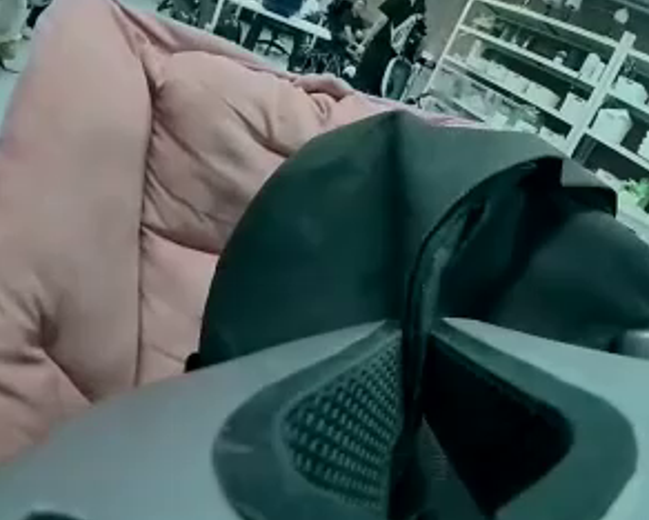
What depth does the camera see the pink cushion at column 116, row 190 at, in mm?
316mm
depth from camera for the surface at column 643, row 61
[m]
1.729m
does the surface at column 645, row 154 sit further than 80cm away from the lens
yes
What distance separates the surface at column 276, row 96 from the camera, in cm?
35.9cm
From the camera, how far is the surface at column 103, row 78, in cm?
27.1cm
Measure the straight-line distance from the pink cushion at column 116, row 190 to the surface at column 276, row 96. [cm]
19.5cm
